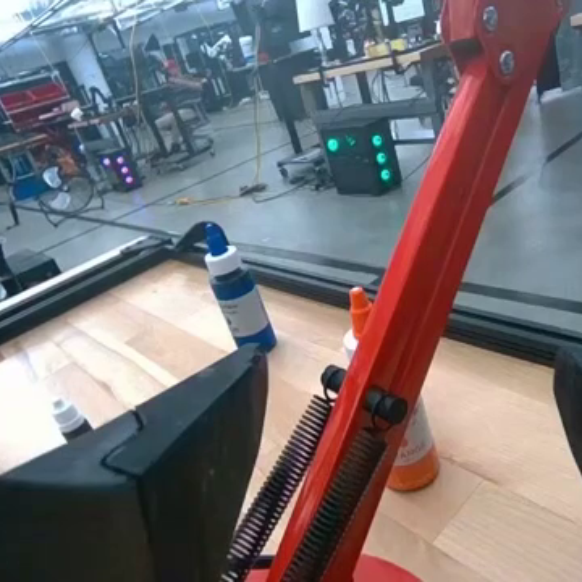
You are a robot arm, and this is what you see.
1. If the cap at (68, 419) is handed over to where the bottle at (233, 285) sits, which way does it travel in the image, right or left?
right
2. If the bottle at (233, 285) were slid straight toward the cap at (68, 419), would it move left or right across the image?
left
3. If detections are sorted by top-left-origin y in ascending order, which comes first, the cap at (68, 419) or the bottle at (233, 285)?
the bottle
